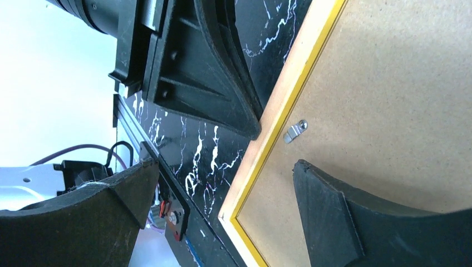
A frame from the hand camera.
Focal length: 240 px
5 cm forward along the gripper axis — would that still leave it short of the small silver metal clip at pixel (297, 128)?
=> No.
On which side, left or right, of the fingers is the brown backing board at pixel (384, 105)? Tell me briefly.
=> Looks like right.
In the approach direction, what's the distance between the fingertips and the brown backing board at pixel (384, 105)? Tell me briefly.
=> Roughly 0.6 cm.
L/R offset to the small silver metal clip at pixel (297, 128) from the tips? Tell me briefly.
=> Estimate: 4.9 cm to the right.
